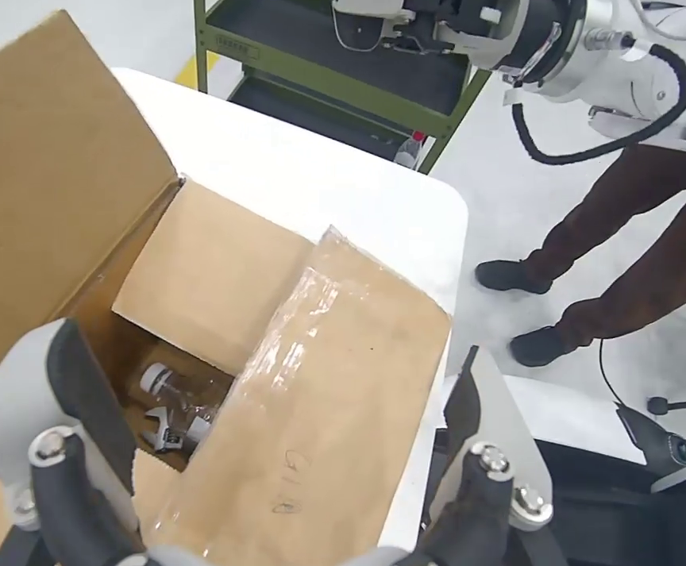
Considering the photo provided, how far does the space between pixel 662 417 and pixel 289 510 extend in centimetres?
156.2

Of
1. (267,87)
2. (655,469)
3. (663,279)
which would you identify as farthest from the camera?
(267,87)

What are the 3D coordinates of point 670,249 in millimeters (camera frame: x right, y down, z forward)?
(724, -72, 927)

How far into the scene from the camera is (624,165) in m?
1.00

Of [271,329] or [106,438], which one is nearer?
[106,438]

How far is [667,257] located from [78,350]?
1.17 metres

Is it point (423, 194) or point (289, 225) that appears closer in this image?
point (289, 225)

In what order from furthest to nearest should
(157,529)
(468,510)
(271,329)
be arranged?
(271,329) → (157,529) → (468,510)

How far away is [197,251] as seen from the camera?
0.28m

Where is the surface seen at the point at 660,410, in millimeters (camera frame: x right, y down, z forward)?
(1031, 410, 1291)

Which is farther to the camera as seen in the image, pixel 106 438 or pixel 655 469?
pixel 655 469

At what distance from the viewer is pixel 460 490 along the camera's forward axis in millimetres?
80

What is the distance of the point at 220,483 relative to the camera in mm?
193

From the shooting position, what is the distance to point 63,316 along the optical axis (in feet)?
0.70

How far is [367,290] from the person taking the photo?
0.931ft

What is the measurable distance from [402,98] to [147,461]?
0.96 meters

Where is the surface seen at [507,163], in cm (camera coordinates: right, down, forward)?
(67.3, -49.0, 173.6)

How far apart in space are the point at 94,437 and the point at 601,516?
3.006 ft

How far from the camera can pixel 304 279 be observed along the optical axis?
27.3cm

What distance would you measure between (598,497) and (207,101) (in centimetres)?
97.9

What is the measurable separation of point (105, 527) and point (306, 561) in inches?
6.82

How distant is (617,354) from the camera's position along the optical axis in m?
1.40

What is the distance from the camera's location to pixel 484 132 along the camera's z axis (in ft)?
5.93
